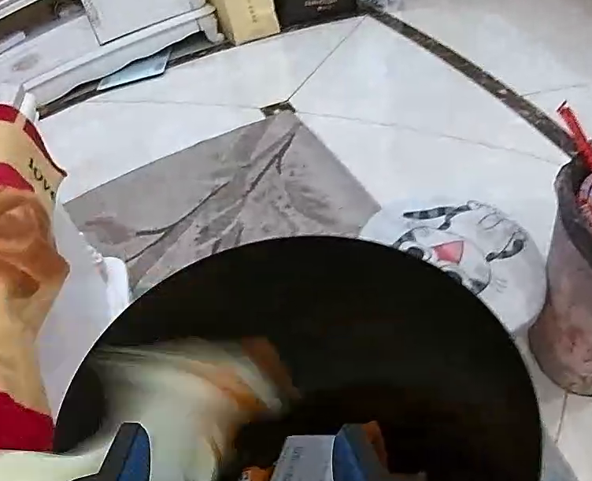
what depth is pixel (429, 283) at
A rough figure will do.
23 cm
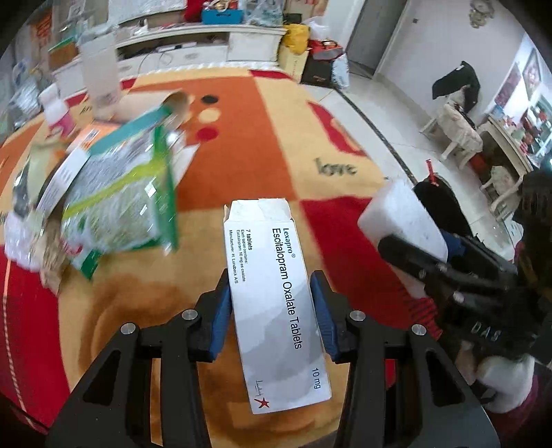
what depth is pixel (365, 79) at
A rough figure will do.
235 cm
